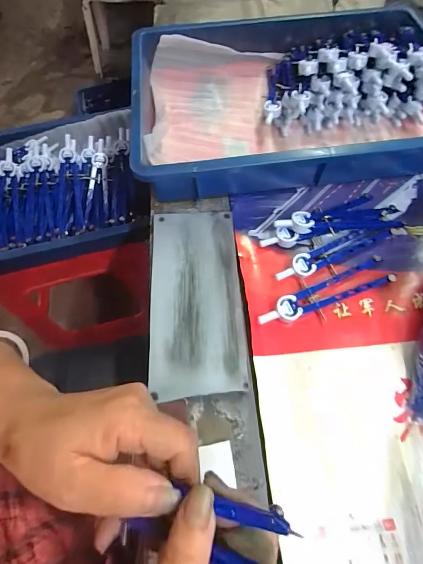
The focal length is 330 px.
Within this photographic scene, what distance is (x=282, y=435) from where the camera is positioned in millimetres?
316

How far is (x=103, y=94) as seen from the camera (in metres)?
1.377

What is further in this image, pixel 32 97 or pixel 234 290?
pixel 32 97

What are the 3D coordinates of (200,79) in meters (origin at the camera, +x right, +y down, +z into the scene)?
(-0.018, -0.330, 0.494)

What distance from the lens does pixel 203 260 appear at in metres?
0.371

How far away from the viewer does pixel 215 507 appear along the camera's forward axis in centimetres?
19.4

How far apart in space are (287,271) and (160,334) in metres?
0.145

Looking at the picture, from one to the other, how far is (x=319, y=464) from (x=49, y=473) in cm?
21.1

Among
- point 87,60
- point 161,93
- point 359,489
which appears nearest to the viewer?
point 359,489

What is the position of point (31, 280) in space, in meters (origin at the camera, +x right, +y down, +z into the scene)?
(-0.327, -0.011, 0.625)

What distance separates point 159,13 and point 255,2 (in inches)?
7.88

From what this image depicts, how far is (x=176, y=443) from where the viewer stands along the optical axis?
207 millimetres

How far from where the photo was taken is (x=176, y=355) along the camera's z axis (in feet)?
1.101

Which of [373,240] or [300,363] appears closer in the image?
[300,363]

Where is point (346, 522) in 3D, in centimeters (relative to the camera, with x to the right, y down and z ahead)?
(10.4, 17.9, 29.4)

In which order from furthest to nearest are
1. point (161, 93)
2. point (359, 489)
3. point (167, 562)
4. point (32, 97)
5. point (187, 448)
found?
point (32, 97) > point (161, 93) > point (359, 489) > point (187, 448) > point (167, 562)

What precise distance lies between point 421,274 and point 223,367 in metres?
0.238

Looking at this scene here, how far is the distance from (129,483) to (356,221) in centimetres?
33.3

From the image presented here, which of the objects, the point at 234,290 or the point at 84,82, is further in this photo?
the point at 84,82

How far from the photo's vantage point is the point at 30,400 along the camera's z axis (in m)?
0.235

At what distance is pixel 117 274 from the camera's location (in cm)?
64.7

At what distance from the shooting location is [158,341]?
1.130 ft

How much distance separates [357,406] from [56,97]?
1754 millimetres
